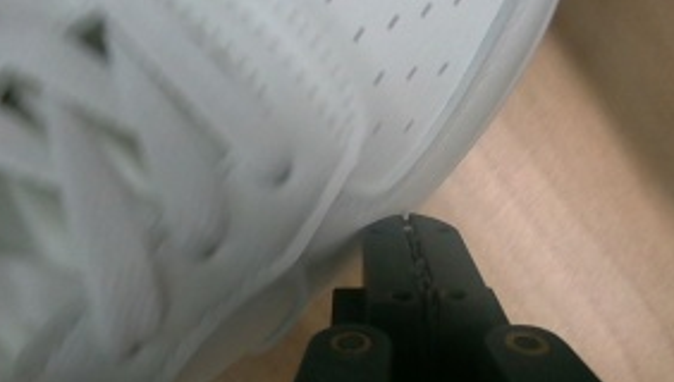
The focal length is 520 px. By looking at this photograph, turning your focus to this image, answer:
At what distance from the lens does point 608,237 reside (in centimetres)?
15.1

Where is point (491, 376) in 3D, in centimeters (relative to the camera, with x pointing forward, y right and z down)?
(6.4, 2.0, 2.4)

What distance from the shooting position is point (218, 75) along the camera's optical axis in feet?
0.306

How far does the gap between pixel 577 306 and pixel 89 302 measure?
132mm

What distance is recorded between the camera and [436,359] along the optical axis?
0.076 meters

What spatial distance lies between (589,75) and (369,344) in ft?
0.400

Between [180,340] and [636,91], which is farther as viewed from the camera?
[636,91]

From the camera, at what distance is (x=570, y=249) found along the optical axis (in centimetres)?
15.1

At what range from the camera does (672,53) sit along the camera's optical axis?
0.152 metres

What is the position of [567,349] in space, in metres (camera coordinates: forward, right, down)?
(0.066, 0.030, 0.021)

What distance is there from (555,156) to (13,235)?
13.5 cm

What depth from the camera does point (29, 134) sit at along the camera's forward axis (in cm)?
8.4

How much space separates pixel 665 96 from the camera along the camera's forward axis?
0.152m

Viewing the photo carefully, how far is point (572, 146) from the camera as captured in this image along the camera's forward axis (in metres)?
0.152

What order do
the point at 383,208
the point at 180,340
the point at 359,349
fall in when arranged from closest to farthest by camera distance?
1. the point at 359,349
2. the point at 180,340
3. the point at 383,208

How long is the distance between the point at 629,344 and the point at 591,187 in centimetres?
5.0

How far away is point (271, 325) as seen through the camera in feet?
0.349

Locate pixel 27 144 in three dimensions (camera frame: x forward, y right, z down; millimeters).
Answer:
(83, -48, -7)

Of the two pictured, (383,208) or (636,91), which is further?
(636,91)

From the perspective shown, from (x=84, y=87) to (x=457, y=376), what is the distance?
0.074 meters

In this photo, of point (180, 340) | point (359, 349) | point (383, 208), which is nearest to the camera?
point (359, 349)
